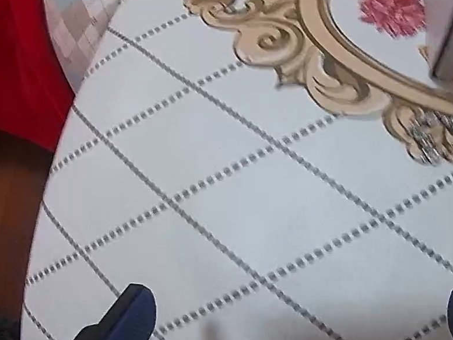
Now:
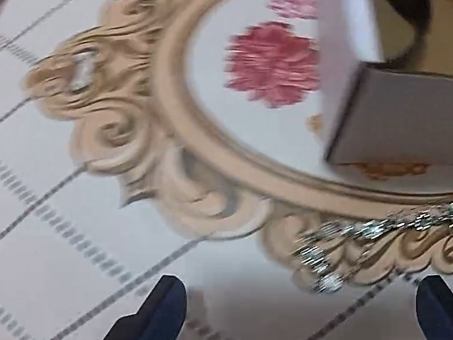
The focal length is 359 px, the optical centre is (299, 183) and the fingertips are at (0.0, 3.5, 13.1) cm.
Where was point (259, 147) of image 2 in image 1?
[383, 61]
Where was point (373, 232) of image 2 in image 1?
out of view
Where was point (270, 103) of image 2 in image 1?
[391, 34]
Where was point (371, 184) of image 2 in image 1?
out of view
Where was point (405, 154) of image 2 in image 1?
out of view
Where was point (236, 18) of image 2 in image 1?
out of view
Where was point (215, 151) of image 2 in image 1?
[350, 59]
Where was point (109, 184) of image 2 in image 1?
[269, 73]
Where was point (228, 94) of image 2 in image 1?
[361, 25]
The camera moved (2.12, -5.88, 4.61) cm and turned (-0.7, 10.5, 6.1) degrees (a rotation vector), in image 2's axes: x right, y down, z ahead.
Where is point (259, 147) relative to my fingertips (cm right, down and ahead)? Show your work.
In image 1: (383, 61)
Lens distortion: too large to triangulate
Depth: about 14.7 cm
Right of the camera = (x - centre x) * depth / focal length = (259 - 299) * 14.7 / 359 = -1.6 cm
Down from the camera = (y - centre y) * depth / focal length = (147 - 183) * 14.7 / 359 = -1.5 cm
Offset = (right, down, depth) - fingertips = (-1.6, -1.5, 14.7) - (0.0, 3.5, 13.1) = (-1.6, -5.0, 1.6) cm
Is that point where the fingertips would close? no
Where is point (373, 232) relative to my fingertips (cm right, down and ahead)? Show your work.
In image 1: out of view, so can't triangulate
Depth: about 14.1 cm
Right of the camera = (x - centre x) * depth / focal length = (373 - 299) * 14.1 / 359 = 2.9 cm
Down from the camera = (y - centre y) * depth / focal length = (232 - 183) * 14.1 / 359 = 1.9 cm
Offset = (right, down, depth) - fingertips = (2.9, 1.9, 14.1) - (0.0, 3.5, 13.1) = (2.9, -1.6, 1.0) cm
Is that point where the fingertips would close? maybe
